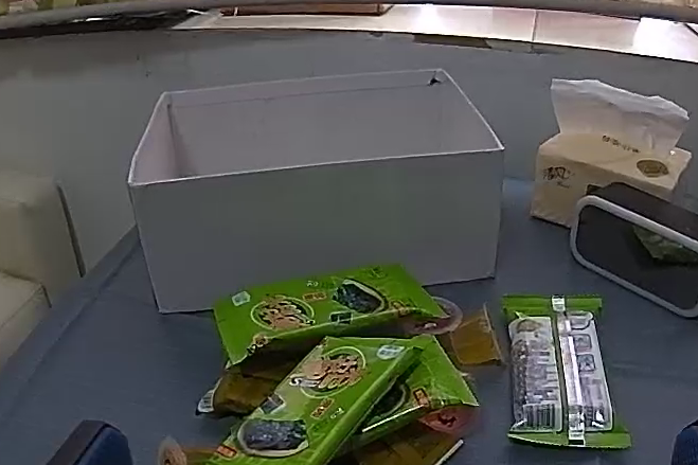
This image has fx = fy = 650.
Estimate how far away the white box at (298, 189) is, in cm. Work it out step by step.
True size ~ 28.0 cm
Opposite edges: (132, 206), (501, 169)
Size in the image = sqrt((501 - 132)**2 + (206 - 169)**2) = 371 px
Depth = focal length * true size / size in the image = 650 * 28.0 / 371 = 49.1 cm
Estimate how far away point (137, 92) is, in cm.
87.8
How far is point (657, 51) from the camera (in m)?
0.708
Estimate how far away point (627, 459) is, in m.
0.379
